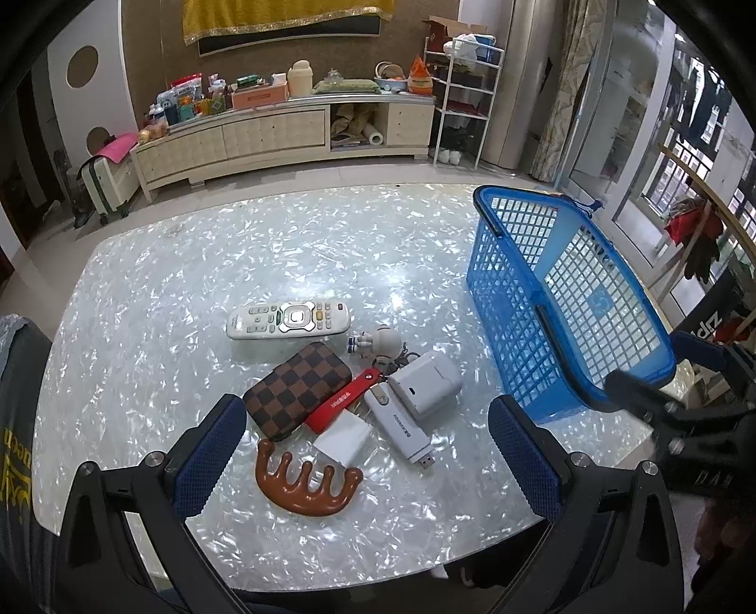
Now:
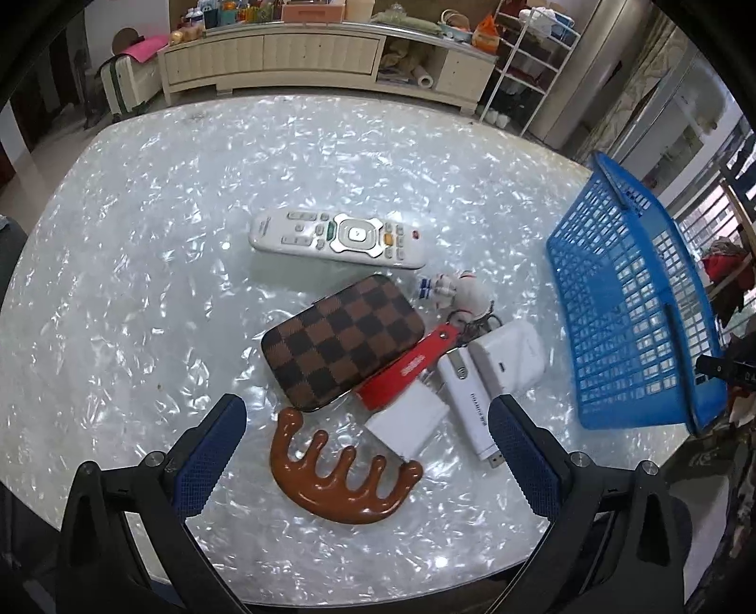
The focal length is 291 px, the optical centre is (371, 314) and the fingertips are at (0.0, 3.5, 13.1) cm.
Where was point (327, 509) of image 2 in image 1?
[297, 507]
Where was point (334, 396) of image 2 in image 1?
[292, 428]
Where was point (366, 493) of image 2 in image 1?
[322, 493]
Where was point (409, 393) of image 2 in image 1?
[339, 419]
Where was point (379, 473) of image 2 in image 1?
[330, 478]
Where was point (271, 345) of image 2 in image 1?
[248, 400]
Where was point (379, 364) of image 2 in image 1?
[319, 403]
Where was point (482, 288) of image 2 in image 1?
[393, 335]
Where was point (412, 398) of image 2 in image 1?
[341, 422]
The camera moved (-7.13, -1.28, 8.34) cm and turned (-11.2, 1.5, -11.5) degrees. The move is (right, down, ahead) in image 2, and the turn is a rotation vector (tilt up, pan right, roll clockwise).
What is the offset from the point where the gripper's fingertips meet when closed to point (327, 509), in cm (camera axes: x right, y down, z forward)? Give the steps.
Same point in image 1: (297, 507)
Lens distortion: too large to triangulate
Depth ≈ 14.5 cm
Right of the camera ≈ -2.7 cm
Down from the camera ≈ 11.8 cm
Offset = (right, down, depth) − fingertips = (-2.7, 11.8, 14.5) − (0.0, 3.5, 13.1) = (-2.7, 8.3, 1.4) cm
Between the fingers? no
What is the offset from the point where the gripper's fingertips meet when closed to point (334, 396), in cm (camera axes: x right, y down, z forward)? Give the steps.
Same point in image 1: (292, 428)
Lens distortion: too large to triangulate
Depth ≈ 17.5 cm
Right of the camera ≈ -2.3 cm
Down from the camera ≈ 5.1 cm
Offset = (right, down, depth) − fingertips = (-2.3, 5.1, 17.5) − (0.0, 3.5, 13.1) = (-2.3, 1.6, 4.4) cm
Between the fingers? no
